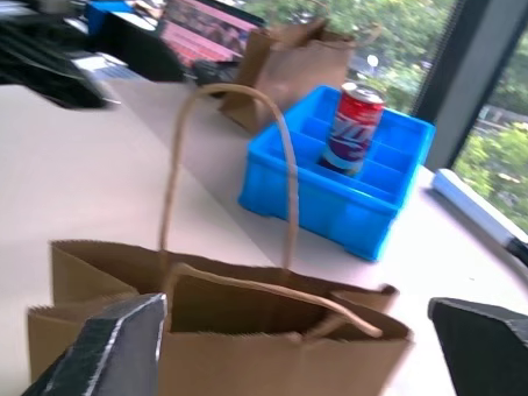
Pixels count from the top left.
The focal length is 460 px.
(1) Does the can measure less than 3 inches from side to side? True or false?
Solution: True.
(2) The length of the can is what?
Solution: ~3.9 inches.
(3) Say the depth of the can.
Solution: ~20.5 inches.
